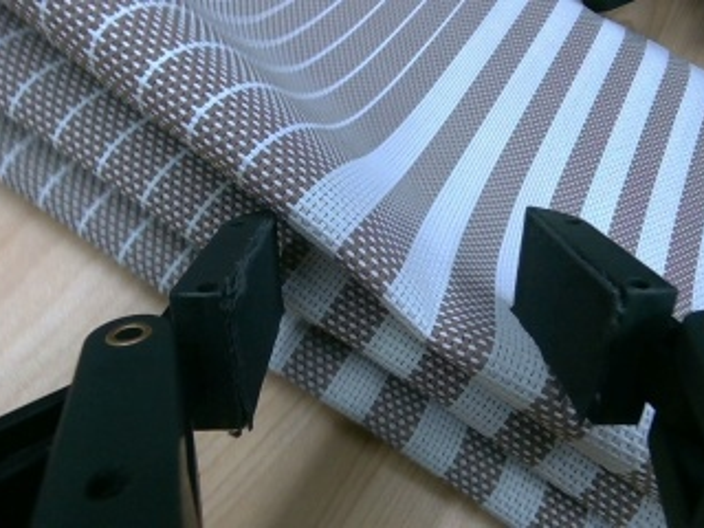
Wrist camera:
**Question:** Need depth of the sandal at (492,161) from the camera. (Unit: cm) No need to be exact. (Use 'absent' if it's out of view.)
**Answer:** absent

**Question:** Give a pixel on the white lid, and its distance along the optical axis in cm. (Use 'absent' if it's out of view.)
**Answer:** absent

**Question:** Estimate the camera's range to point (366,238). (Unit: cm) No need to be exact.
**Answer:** about 10 cm

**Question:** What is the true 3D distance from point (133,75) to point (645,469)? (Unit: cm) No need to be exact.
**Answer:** about 13 cm

